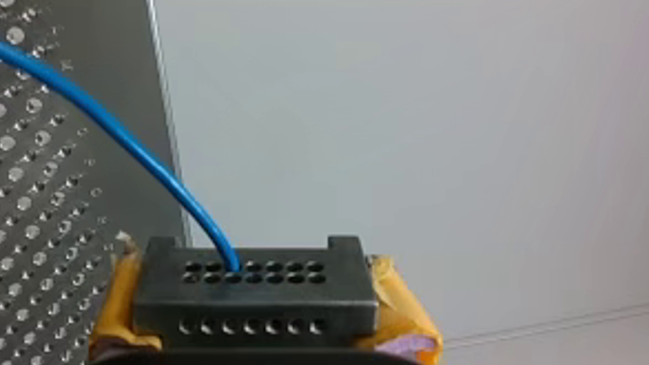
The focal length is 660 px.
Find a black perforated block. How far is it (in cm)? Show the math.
Position in the image: (258, 284)
Opposite edges: (136, 293), (373, 293)
Apparent span = 373 − 136 = 237 px
Actual span ≈ 4.0 cm
Depth = focal length × actual span ÷ apparent span = 660 × 4.0 ÷ 237 = 11.1 cm
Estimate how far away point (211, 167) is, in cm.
103.2
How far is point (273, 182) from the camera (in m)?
1.079
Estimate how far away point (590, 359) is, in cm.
130.5
